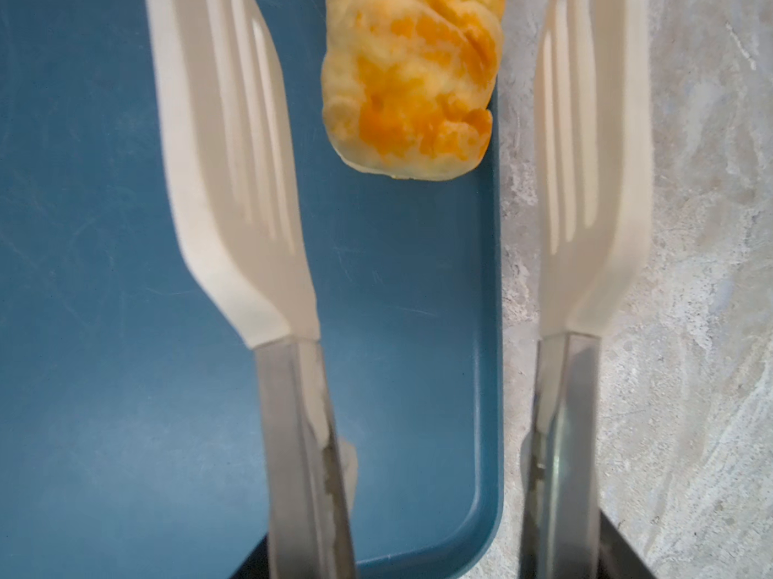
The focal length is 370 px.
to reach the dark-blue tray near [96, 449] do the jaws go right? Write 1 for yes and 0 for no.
0
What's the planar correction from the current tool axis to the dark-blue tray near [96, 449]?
128 mm left / 31 mm down
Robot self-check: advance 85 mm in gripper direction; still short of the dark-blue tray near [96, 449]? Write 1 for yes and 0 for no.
0
